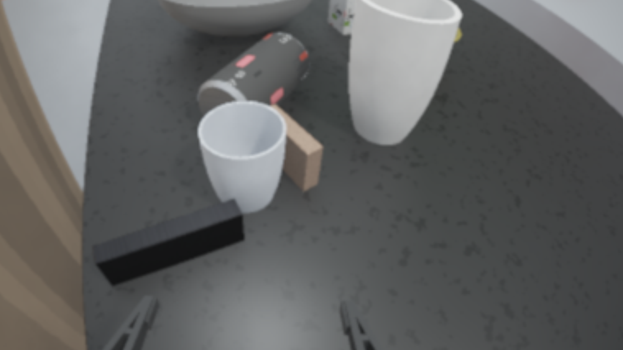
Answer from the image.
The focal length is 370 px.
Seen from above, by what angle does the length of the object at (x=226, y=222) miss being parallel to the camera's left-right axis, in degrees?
29°.

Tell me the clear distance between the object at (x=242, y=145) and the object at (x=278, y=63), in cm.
2.1 cm.

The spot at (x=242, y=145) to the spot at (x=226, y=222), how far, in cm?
8.6 cm.

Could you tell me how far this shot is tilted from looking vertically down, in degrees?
42°.

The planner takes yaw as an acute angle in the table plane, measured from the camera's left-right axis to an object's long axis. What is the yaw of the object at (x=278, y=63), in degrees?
64°.

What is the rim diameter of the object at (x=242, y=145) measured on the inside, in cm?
6.1 cm.

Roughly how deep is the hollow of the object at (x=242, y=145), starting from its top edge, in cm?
6.6 cm.

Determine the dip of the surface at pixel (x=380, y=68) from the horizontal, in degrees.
87°.

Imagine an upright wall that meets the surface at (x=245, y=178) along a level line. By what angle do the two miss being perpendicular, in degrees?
87°.

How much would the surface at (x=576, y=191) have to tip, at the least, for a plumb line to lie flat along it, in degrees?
90°.

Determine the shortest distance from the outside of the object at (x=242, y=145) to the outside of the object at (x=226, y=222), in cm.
0.7 cm.

